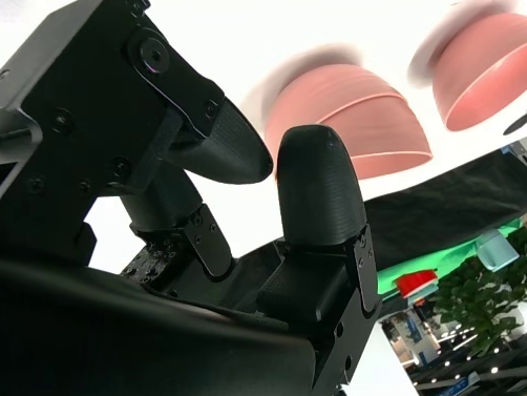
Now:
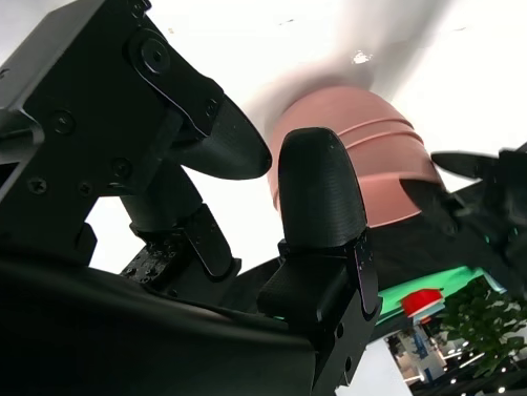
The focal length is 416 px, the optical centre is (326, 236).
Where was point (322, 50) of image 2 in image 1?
[319, 26]
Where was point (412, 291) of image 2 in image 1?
[406, 272]
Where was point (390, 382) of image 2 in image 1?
[387, 365]
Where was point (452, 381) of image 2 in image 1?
[447, 364]
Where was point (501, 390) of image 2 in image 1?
[494, 370]
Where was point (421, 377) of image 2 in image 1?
[415, 361]
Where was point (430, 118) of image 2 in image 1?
[424, 95]
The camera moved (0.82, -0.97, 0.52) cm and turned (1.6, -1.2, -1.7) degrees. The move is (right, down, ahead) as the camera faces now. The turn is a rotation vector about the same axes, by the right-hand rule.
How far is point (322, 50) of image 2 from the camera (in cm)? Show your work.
Match in image 1: (319, 26)
Lens distortion: small
Corrected for the turn = (319, 26) rotated by (-1.6, 1.2, 1.7) degrees = (334, 40)
Disparity in x = 334 - 322 = 12 px
Pixels from centre = 334 - 326 = 8 px
Depth = (focal length * move right - pixels from centre * move ahead) / disparity = (416 * 0.82 - 8 * 0.52) / 12 = (341.12 - 4.16) / 12 = 336.96 / 12 = 28.1 cm
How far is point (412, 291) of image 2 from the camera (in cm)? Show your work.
Match in image 1: (406, 272)
Lens distortion: small
Corrected for the turn = (406, 272) rotated by (-1.6, 1.2, 1.7) degrees = (414, 286)
Disparity in y = 286 - 291 = -5 px, too small to triangulate
Depth ~ 96.0 cm
